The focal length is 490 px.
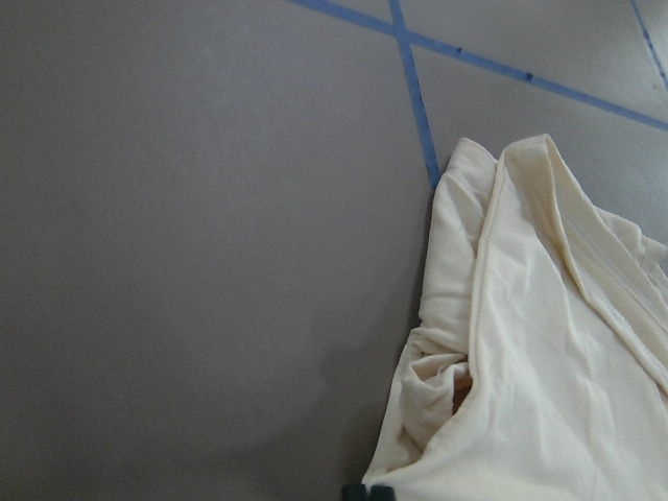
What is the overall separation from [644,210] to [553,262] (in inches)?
7.00

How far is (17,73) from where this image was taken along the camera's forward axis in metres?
0.19

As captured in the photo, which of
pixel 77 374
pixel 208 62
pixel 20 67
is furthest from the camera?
pixel 208 62

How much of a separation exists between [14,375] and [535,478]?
0.22 metres

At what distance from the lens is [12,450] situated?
0.15 m

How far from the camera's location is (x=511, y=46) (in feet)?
1.35

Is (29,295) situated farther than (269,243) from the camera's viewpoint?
No

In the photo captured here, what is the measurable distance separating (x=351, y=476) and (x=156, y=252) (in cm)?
12.3

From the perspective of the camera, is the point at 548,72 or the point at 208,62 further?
the point at 548,72

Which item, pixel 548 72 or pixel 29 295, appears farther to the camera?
pixel 548 72

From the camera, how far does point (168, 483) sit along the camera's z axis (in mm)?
168

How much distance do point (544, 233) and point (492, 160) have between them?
0.195ft

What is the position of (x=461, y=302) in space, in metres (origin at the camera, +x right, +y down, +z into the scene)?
(0.065, 0.025, 0.249)

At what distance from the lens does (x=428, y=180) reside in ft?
0.97

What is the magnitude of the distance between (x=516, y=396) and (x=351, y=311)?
0.291ft

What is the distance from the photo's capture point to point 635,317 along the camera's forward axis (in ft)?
1.09

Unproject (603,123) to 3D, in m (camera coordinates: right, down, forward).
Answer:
(0.248, -0.120, 0.447)

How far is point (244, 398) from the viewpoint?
19.3 cm

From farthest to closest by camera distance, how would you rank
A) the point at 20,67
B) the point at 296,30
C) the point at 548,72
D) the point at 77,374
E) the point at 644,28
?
the point at 644,28 → the point at 548,72 → the point at 296,30 → the point at 20,67 → the point at 77,374

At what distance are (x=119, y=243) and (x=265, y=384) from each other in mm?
81

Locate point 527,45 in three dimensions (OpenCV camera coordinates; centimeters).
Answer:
(17.0, -18.3, 42.6)

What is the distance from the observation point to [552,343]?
0.911 ft

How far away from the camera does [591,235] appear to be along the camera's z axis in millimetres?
338
